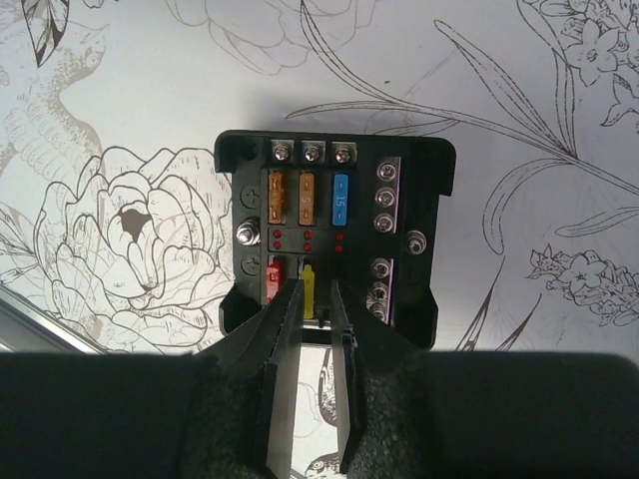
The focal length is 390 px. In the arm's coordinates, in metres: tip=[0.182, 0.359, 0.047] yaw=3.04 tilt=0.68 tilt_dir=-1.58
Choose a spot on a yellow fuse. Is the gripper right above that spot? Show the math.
Yellow fuse: pixel (312, 288)
Spot straight below the gripper: (311, 279)
Error right in the picture ≈ 0.000 m
Error up in the picture ≈ -0.004 m
Picture right, in the arm's axes = (cos(yaw), sin(yaw)) = (cos(3.04), sin(3.04)) = (-0.995, 0.101)
Picture up, in the arm's axes = (-sin(yaw), cos(yaw)) = (-0.101, -0.995)
Move = error right × picture right + error up × picture up = 0.000 × (-0.995, 0.101) + (-0.004) × (-0.101, -0.995) = (0.000, 0.004) m
Goal = tip + move = (0.182, 0.359) + (0.000, 0.004) = (0.182, 0.363) m
Distance to move = √(0.000² + 0.004²) = 0.004 m
Lined up (within 0.02 m)? 0.004 < 0.02, so yes
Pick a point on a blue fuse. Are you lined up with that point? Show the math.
Blue fuse: pixel (340, 182)
Spot straight below the gripper: (311, 279)
Error right in the picture ≈ 0.012 m
Error up in the picture ≈ 0.039 m
Picture right, in the arm's axes = (cos(yaw), sin(yaw)) = (cos(3.04), sin(3.04)) = (-0.995, 0.101)
Picture up, in the arm's axes = (-sin(yaw), cos(yaw)) = (-0.101, -0.995)
Move = error right × picture right + error up × picture up = 0.012 × (-0.995, 0.101) + 0.039 × (-0.101, -0.995) = (-0.016, -0.038) m
Goal = tip + move = (0.182, 0.359) + (-0.016, -0.038) = (0.166, 0.321) m
Distance to move = √((-0.016)² + (-0.038)²) = 0.041 m
Lined up (within 0.02 m)? 0.041 ≥ 0.02, so no
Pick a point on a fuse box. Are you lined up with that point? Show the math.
Fuse box: pixel (331, 207)
Spot straight below the gripper: (311, 279)
Error right in the picture ≈ 0.008 m
Error up in the picture ≈ 0.030 m
Picture right, in the arm's axes = (cos(yaw), sin(yaw)) = (cos(3.04), sin(3.04)) = (-0.995, 0.101)
Picture up, in the arm's axes = (-sin(yaw), cos(yaw)) = (-0.101, -0.995)
Move = error right × picture right + error up × picture up = 0.008 × (-0.995, 0.101) + 0.030 × (-0.101, -0.995) = (-0.011, -0.029) m
Goal = tip + move = (0.182, 0.359) + (-0.011, -0.029) = (0.171, 0.330) m
Distance to move = √((-0.011)² + (-0.029)²) = 0.031 m
Lined up (within 0.02 m)? 0.031 ≥ 0.02, so no
